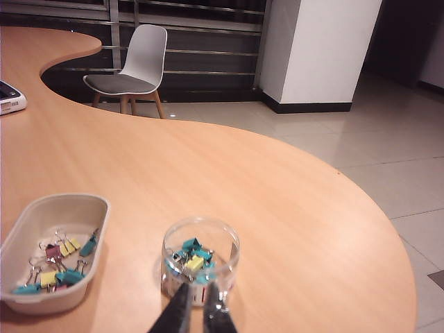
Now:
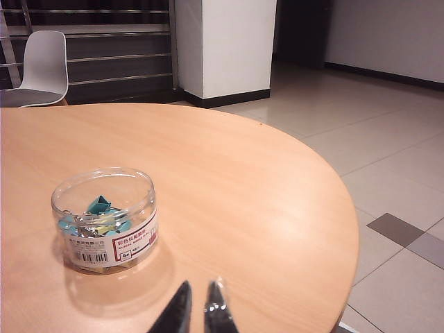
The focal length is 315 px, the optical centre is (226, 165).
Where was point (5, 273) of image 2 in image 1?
[119, 288]
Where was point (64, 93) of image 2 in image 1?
[157, 85]
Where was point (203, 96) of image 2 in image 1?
[281, 101]
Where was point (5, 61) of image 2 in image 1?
[111, 43]
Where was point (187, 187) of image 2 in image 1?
[262, 235]
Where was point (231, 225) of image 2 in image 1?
[296, 287]
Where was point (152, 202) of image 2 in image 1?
[237, 263]
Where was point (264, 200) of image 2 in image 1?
[330, 267]
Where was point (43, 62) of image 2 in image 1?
[144, 53]
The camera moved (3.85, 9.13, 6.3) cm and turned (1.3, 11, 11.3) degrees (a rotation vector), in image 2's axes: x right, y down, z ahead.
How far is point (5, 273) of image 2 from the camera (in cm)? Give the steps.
In image 1: (119, 288)
Lens distortion: small
Corrected for the turn = (119, 288) rotated by (-1.3, -11, -11.3) degrees = (75, 334)
Parallax in x = 75 - 5 = 70 px
Pixels from centre = 75 - 226 = -151 px
Depth = (focal length × move right - pixels from centre × move ahead) / parallax = (315 × 3.85 - (-151) × 6.3) / 70 = (1212.75 - (-951.3)) / 70 = 2164.05 / 70 = 30.9 cm
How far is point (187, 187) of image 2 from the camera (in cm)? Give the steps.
In image 1: (262, 235)
Lens distortion: small
Corrected for the turn = (262, 235) rotated by (-1.3, -11, -11.3) degrees = (215, 239)
Parallax in y = 239 - 187 = 52 px
Pixels from centre = 239 - 165 = 74 px
Depth = (focal length × move down - pixels from centre × move ahead) / parallax = (315 × 9.13 - 74 × 6.3) / 52 = (2875.95 - 466.2) / 52 = 2409.75 / 52 = 46.3 cm
